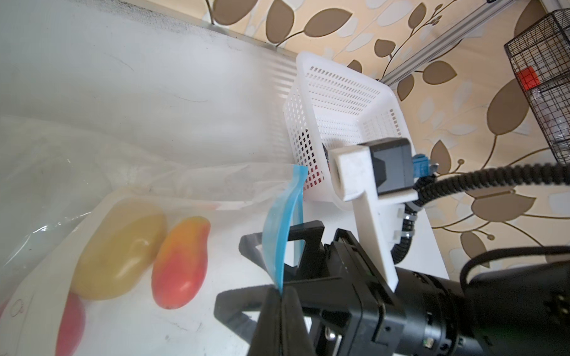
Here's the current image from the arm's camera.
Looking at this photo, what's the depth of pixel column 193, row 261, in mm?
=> 196 mm
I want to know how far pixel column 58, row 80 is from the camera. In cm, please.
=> 23.8 cm
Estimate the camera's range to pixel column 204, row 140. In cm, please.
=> 32.4 cm
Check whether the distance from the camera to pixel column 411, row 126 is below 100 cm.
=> yes
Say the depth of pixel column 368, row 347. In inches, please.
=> 4.3 in
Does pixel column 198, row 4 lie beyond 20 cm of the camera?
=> yes
